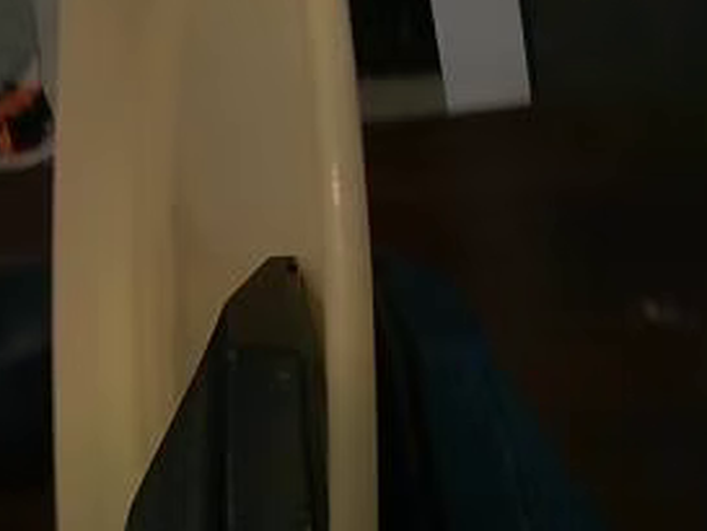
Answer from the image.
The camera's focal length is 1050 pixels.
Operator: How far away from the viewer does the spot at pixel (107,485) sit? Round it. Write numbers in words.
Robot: twenty-one centimetres
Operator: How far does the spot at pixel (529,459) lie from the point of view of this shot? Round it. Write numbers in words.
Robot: eight centimetres
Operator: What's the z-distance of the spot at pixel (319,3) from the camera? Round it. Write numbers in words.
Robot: seven centimetres
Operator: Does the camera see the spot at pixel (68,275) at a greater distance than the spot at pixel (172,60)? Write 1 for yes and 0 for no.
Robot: 1
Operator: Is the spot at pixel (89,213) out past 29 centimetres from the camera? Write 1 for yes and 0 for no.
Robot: 0
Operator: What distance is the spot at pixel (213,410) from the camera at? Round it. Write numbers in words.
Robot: eight centimetres
